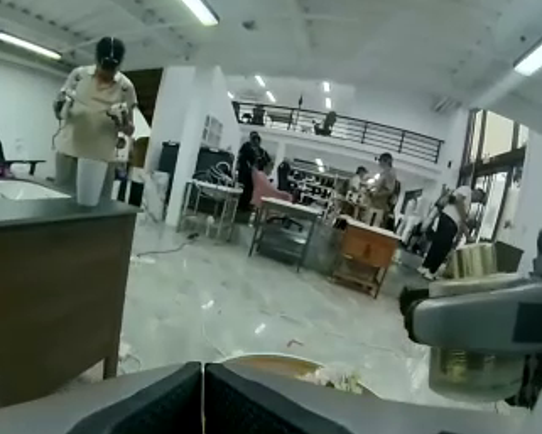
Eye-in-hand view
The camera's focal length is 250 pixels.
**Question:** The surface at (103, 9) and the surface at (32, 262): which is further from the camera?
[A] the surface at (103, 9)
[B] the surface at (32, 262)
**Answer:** A

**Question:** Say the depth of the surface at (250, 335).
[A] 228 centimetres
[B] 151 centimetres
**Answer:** B

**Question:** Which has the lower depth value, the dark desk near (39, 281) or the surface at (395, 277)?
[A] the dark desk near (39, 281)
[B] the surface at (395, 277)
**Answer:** A

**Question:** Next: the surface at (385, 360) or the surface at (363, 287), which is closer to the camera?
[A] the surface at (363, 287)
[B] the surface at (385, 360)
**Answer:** B

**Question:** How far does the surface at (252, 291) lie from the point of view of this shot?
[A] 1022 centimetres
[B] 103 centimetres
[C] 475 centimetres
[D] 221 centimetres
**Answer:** D

